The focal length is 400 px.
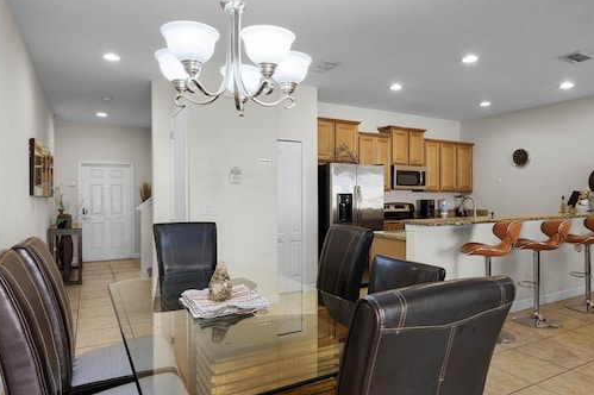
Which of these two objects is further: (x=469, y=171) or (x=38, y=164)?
(x=469, y=171)

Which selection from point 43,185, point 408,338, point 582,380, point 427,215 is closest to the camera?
point 408,338

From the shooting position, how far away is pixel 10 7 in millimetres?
2941

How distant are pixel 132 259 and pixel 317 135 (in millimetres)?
4758

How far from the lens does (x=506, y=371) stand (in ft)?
9.16

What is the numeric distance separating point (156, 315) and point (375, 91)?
4.22m

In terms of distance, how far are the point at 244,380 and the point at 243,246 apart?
316 cm

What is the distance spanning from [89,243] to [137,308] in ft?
21.2

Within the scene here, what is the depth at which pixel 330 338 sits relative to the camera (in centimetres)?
165

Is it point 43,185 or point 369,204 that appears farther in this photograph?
point 369,204

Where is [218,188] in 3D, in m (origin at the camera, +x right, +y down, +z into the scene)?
(-0.84, -0.10, 4.31)

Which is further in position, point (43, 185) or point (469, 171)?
point (469, 171)

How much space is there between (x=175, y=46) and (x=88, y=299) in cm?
410

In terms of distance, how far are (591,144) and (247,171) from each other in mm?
4893

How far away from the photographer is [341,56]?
395 cm

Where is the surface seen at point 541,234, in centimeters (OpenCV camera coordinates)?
(272, 42, 435)

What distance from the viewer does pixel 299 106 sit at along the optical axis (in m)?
5.11

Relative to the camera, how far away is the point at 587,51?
12.4 ft

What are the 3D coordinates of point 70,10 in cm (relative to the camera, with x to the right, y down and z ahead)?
(-168, -139, 300)

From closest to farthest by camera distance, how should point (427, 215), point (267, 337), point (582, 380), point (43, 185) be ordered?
1. point (267, 337)
2. point (582, 380)
3. point (43, 185)
4. point (427, 215)

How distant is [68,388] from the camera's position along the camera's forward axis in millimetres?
1639

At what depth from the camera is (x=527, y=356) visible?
9.99 ft

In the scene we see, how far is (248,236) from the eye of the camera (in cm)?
445
